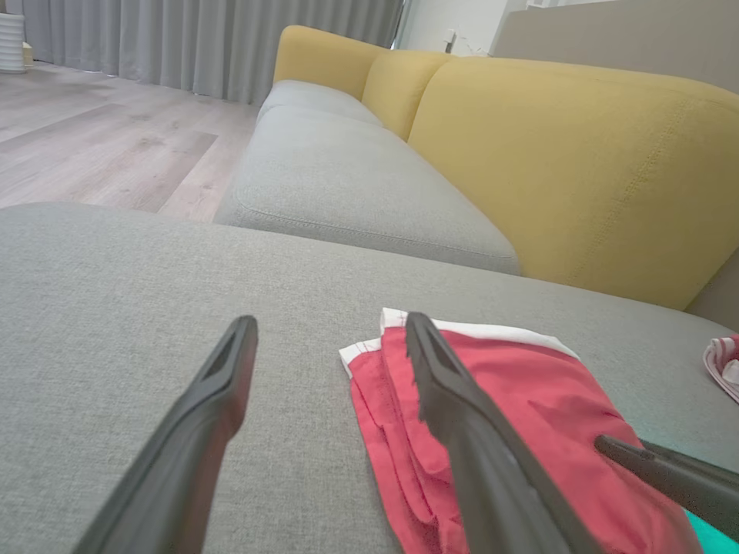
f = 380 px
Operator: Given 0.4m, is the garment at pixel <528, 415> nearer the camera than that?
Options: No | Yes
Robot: Yes
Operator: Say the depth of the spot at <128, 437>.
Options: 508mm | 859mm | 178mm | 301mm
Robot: 178mm
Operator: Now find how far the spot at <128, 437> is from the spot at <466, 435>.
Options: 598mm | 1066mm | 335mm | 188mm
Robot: 188mm
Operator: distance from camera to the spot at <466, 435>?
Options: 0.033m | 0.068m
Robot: 0.068m
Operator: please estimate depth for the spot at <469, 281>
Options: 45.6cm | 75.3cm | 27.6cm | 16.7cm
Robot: 45.6cm
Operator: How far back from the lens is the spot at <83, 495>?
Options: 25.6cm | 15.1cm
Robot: 15.1cm
